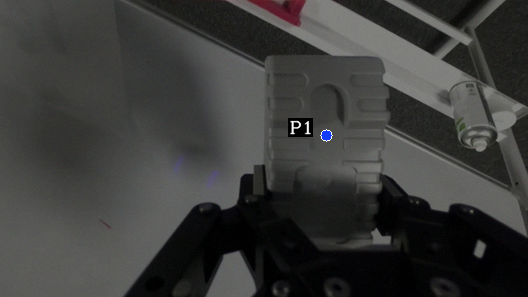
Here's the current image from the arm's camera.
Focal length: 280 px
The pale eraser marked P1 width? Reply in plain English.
Around 56 mm, I'd say.

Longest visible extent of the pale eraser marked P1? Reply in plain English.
I'd put the pale eraser marked P1 at 94 mm.

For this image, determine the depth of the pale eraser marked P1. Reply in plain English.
Approximately 134 mm.

